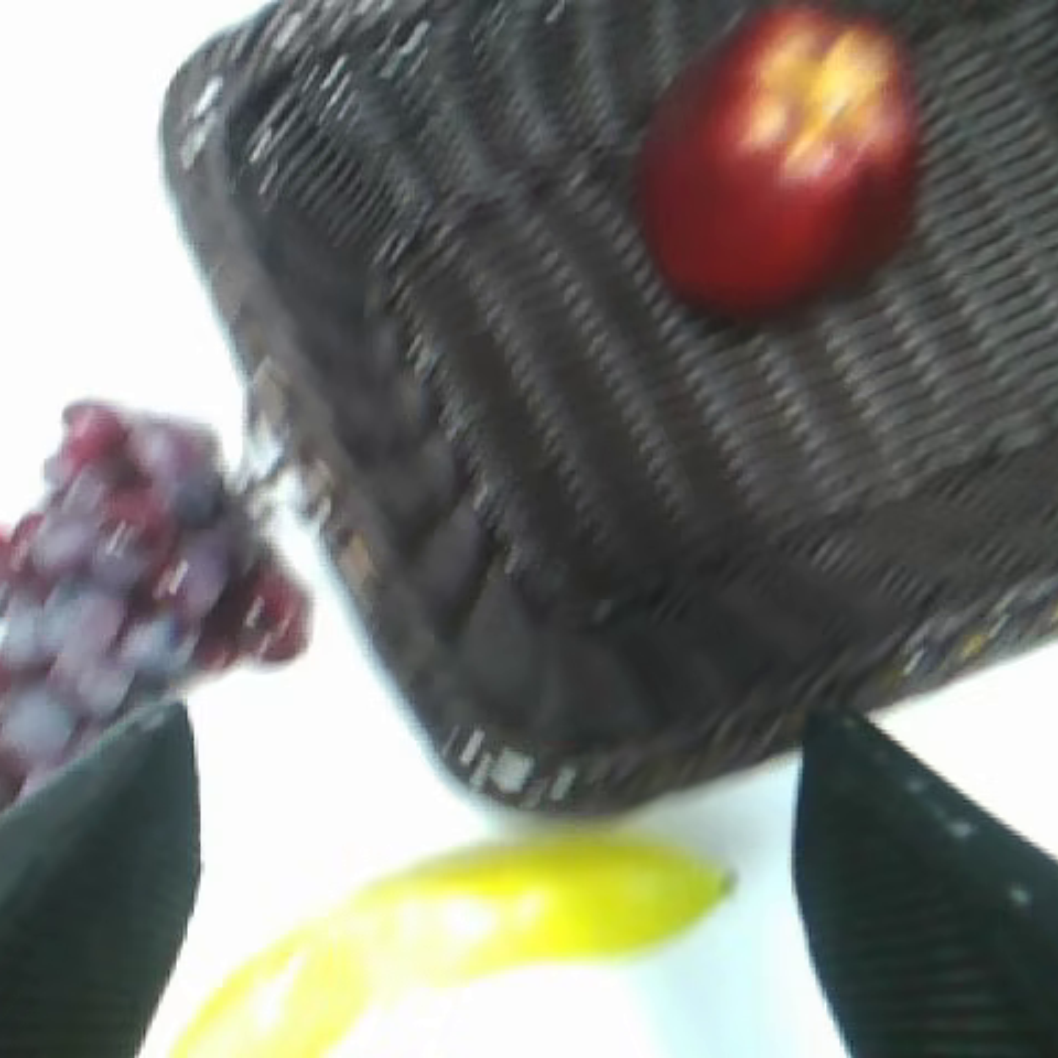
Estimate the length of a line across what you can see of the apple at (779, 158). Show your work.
Physical span: about 6.9 cm
Edge pixels: (726, 47), (837, 278)
Span in the image = sqrt((837 - 726)^2 + (278 - 47)^2) = 256 px
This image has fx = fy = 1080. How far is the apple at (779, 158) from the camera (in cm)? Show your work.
Depth = focal length * physical span / span in the image = 1080 * 6.9 / 256 = 29.1 cm
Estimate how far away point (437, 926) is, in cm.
29.7
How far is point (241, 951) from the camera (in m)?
0.31
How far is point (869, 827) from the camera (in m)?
0.10
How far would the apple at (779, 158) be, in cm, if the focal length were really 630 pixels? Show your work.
Depth = focal length * physical span / span in the image = 630 * 6.9 / 256 = 17.0 cm
